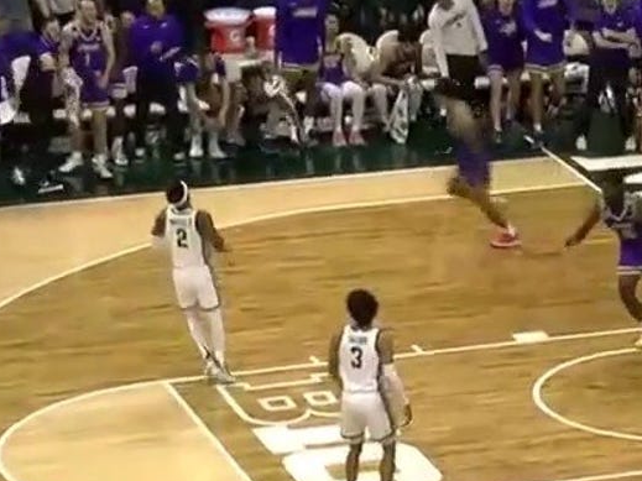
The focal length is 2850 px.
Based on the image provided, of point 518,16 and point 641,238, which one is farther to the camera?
point 518,16

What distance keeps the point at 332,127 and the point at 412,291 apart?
502 cm

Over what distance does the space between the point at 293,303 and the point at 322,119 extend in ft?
17.2

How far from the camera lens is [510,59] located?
90.3ft

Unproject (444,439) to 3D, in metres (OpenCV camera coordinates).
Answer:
(0.86, 1.38, 19.74)

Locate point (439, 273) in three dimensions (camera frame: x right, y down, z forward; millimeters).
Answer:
(972, 273, 23378)

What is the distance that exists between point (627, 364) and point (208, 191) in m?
6.08

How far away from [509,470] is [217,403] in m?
2.47

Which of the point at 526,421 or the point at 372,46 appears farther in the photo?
the point at 372,46

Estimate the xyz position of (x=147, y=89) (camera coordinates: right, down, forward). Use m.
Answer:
(-1.61, -1.40, 26.75)

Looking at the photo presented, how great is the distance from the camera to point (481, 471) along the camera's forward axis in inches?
753

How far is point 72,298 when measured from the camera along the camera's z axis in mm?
23070

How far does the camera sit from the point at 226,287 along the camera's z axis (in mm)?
23207

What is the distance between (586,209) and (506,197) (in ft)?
2.87

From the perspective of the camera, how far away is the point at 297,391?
2074cm

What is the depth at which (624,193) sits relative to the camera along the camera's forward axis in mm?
21944

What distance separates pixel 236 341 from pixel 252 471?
265cm

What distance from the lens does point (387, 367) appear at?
17754mm

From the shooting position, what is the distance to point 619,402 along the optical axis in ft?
66.7

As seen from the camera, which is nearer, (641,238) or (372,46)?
(641,238)

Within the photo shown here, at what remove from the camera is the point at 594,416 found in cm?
2008
